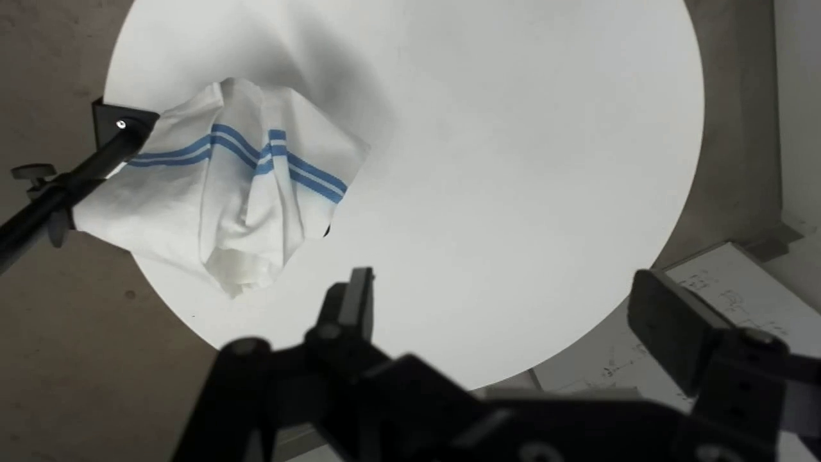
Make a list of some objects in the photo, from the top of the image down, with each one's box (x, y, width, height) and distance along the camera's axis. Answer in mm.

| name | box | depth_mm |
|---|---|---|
| white blue-striped towel | [73, 79, 295, 217] | 432 |
| black metal clamp stand | [0, 98, 158, 176] | 610 |
| whiteboard | [534, 243, 287, 218] | 1589 |

